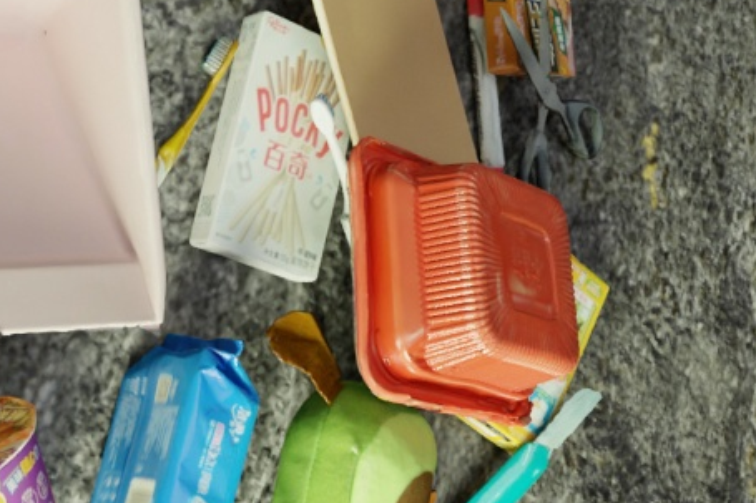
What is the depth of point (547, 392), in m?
1.034
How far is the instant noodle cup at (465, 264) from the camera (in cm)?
94.3
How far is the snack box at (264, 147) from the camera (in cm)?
97.3
